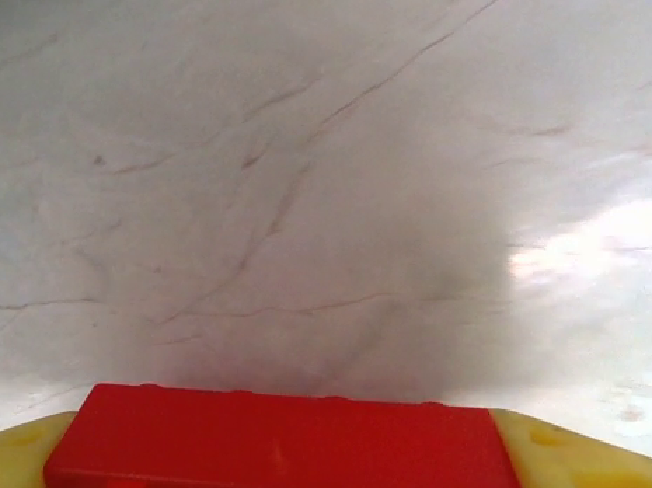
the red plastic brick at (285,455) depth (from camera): 7.7 centimetres
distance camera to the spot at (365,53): 8.4 centimetres
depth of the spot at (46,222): 9.1 centimetres
